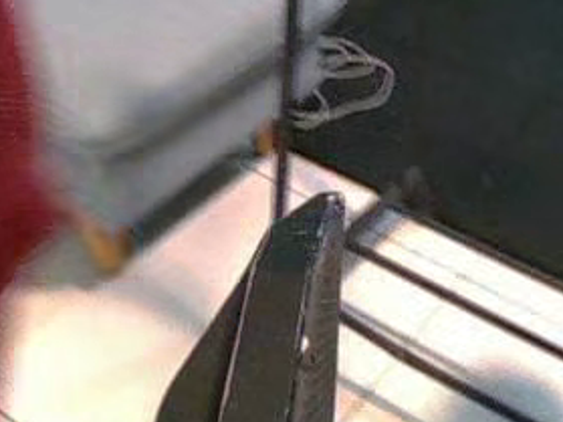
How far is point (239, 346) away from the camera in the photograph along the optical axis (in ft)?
0.28

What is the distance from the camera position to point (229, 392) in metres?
0.08

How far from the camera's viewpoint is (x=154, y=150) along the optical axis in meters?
1.02

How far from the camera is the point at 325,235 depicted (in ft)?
0.34

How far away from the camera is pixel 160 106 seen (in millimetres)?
954

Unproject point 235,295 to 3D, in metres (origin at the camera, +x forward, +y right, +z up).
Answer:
(0.094, -0.005, -0.009)

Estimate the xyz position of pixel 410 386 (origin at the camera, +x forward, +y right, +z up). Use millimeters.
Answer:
(1055, 166, -222)

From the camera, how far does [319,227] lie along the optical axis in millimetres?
103

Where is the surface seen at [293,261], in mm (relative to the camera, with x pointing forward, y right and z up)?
(95, 2, -6)

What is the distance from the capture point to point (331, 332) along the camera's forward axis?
0.10 meters

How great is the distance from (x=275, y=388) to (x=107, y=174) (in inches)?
36.48

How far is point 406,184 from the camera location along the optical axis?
1.14m

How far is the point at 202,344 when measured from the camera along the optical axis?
89mm

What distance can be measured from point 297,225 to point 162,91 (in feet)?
2.86
